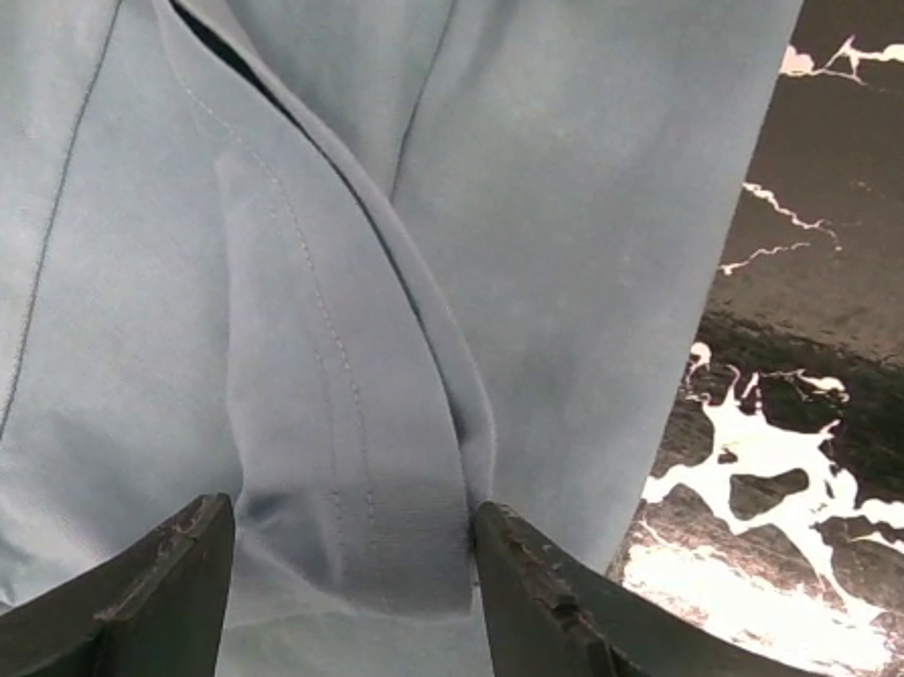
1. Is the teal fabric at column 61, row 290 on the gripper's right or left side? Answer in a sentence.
The teal fabric at column 61, row 290 lies to the gripper's left.
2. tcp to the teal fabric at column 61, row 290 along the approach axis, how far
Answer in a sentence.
The forward distance from the fingertips along the approach axis to the teal fabric at column 61, row 290 is 78 mm.
